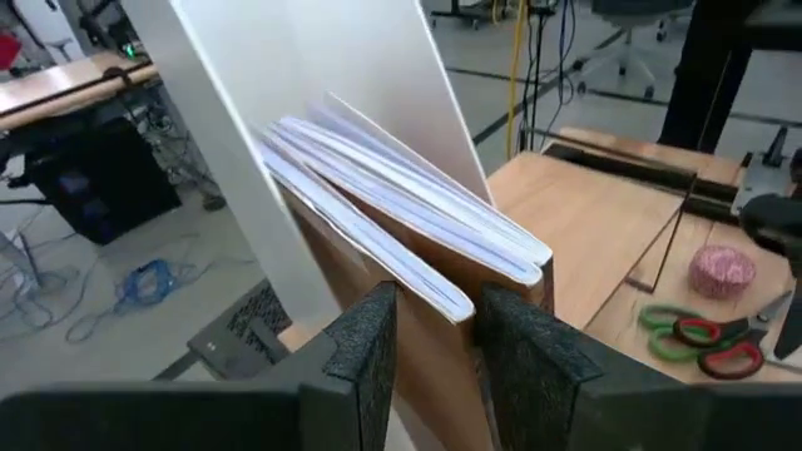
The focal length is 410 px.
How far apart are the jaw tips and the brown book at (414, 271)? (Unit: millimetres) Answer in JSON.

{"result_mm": 11}

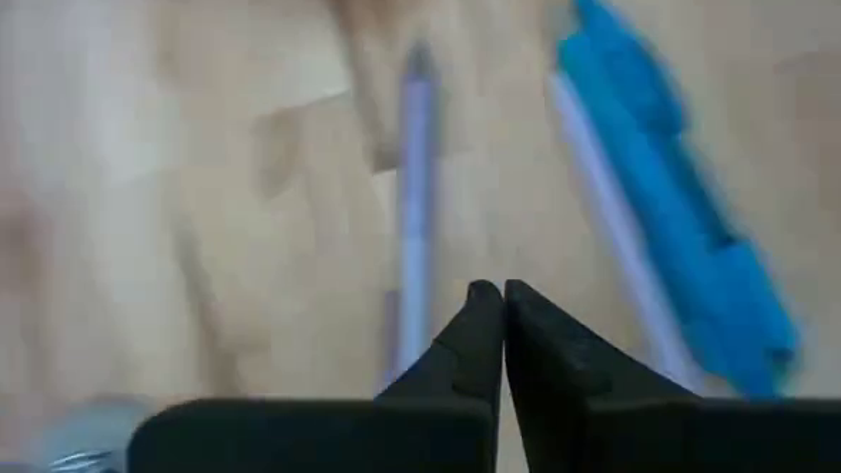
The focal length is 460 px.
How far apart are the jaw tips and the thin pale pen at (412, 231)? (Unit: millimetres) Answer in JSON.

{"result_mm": 56}

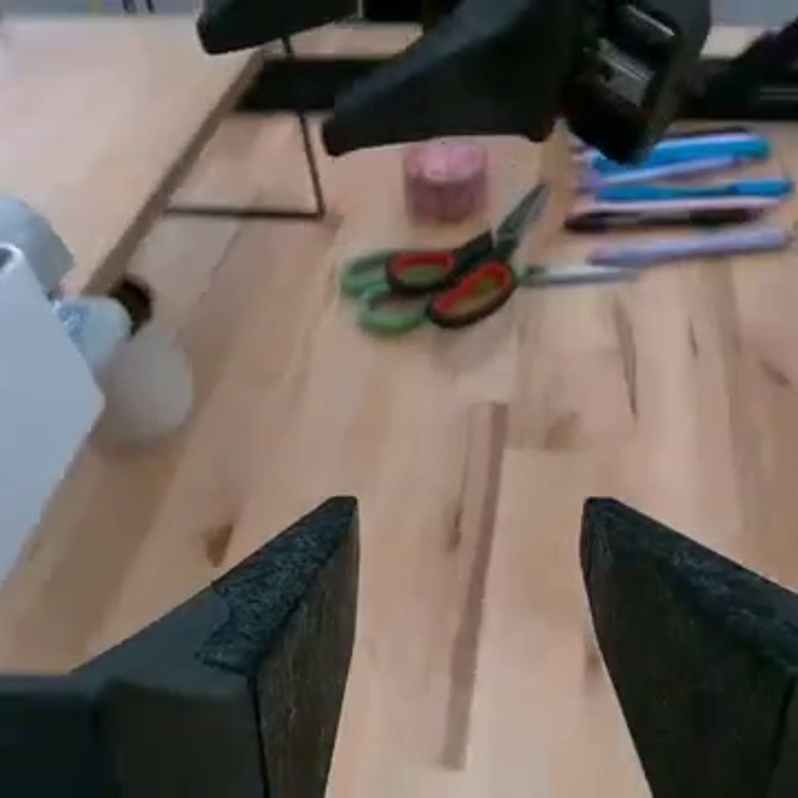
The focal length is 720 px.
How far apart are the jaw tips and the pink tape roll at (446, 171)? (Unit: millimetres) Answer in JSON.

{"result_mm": 438}

